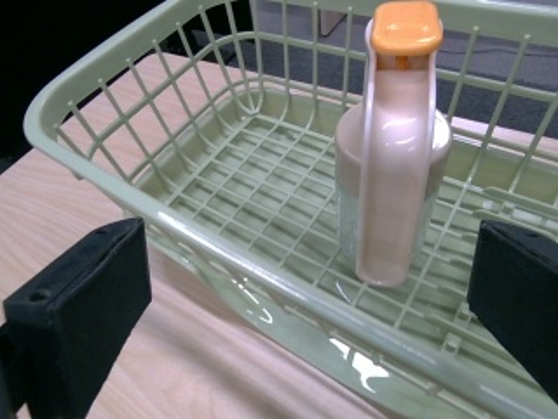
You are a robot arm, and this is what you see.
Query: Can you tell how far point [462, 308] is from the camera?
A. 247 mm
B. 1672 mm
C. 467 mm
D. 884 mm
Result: A.
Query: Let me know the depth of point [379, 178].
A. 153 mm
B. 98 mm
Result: A.
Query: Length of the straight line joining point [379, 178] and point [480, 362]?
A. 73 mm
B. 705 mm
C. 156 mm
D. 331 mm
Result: C.
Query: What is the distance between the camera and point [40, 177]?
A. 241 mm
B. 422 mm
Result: B.
